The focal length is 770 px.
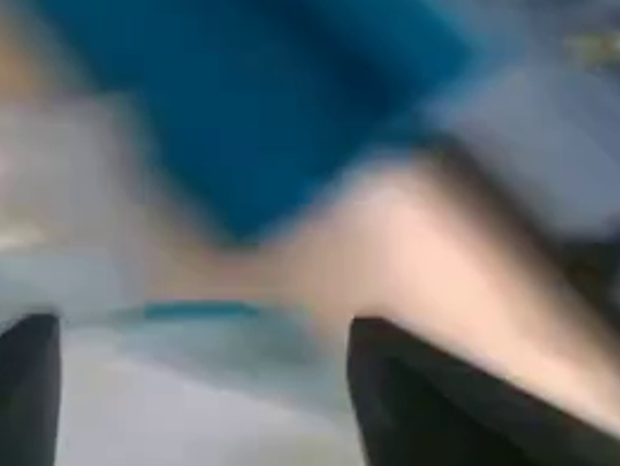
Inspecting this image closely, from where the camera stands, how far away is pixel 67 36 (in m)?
0.330

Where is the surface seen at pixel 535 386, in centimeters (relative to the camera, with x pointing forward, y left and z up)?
(8.3, -2.1, -1.5)

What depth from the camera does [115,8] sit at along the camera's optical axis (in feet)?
1.149

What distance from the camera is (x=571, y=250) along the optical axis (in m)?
0.470

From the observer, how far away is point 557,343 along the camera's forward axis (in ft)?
1.446

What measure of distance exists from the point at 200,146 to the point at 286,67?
3.85 inches

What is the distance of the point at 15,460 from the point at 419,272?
1.125ft

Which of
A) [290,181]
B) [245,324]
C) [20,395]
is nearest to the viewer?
[20,395]

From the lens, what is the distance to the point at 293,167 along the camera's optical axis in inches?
14.88

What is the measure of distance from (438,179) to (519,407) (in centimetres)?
38.1

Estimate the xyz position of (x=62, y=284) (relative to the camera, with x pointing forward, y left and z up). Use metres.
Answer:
(0.257, 0.086, -0.018)

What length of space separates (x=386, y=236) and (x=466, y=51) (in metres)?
0.106

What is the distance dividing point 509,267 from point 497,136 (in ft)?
0.315

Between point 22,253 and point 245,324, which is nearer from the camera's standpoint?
point 22,253

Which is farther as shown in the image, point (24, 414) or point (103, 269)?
point (103, 269)

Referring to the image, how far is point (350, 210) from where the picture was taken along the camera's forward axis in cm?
39.7

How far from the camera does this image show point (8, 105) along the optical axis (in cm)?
30.0

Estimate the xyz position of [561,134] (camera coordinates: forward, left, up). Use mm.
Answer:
(535, -156, 64)

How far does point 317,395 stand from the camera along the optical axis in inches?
11.47

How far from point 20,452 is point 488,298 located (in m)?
0.372

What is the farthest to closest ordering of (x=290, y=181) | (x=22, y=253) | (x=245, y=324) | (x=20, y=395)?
(x=290, y=181) > (x=245, y=324) > (x=22, y=253) > (x=20, y=395)

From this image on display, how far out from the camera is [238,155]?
0.356 m
